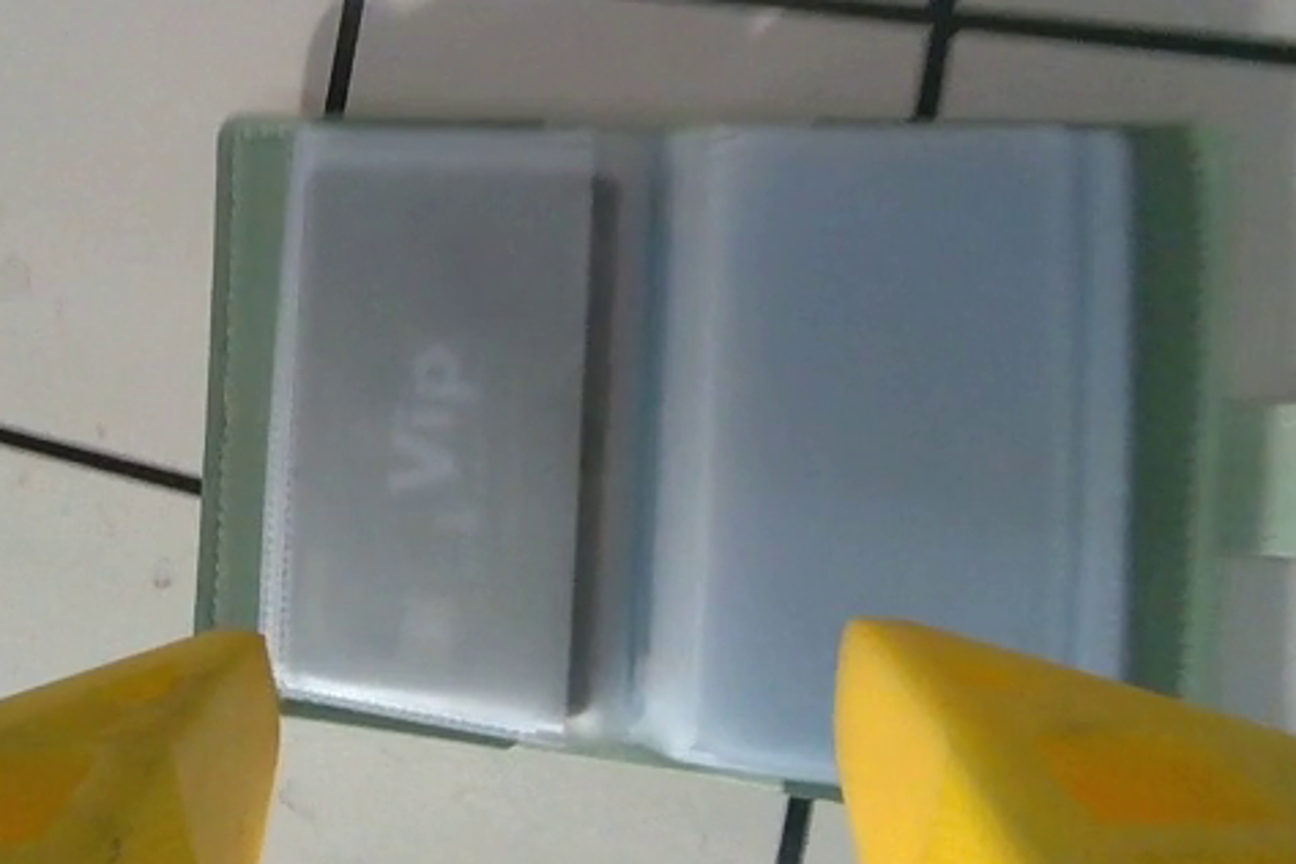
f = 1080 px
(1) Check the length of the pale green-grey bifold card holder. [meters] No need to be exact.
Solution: 0.16 m.
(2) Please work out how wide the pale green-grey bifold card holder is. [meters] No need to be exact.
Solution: 0.10 m.
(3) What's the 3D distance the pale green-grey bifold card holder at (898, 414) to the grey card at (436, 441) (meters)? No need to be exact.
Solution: 0.07 m.
